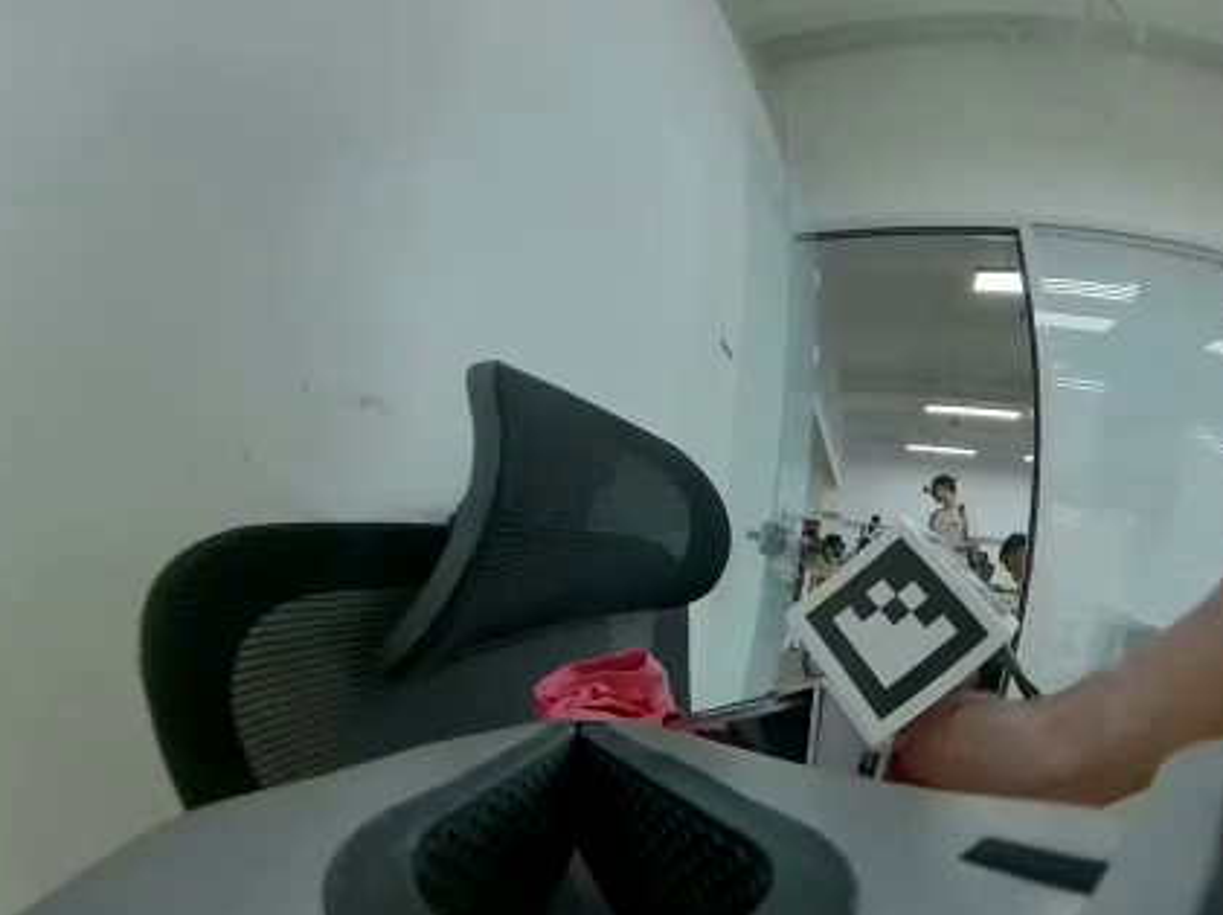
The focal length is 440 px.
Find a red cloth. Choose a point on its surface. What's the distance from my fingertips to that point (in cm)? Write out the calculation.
Where the fingertips would meet: at (602, 707), depth ≈ 11.0 cm
Red cloth: at (608, 695), depth ≈ 22.7 cm
Forward = object depth - fingertip depth = 22.7 - 11.0 = 11.7 cm
Right of the fingertips ≈ 1.2 cm
Down from the fingertips ≈ 5.0 cm
Total distance = √(forward² + right² + down²) = √(11.7² + 1.2² + 5.0²) = 12.8 cm
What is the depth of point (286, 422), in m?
0.25
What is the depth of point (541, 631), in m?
0.33
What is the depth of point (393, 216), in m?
0.29
